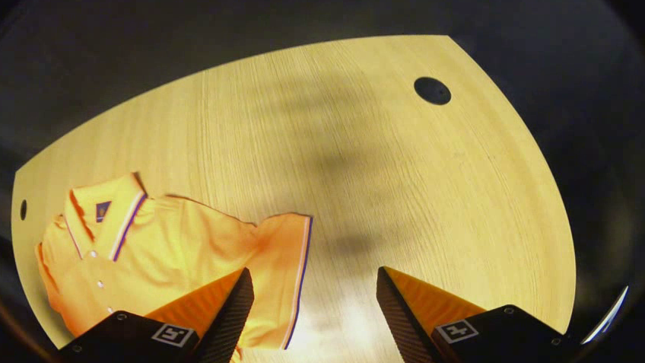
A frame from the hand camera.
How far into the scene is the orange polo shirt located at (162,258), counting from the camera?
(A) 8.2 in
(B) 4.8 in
A
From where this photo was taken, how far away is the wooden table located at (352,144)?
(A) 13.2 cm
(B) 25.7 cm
B
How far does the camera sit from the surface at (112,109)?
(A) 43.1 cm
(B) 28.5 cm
B
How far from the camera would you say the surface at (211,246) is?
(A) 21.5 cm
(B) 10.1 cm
A
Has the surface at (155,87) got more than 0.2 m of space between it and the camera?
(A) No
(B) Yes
B
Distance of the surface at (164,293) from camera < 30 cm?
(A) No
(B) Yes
B
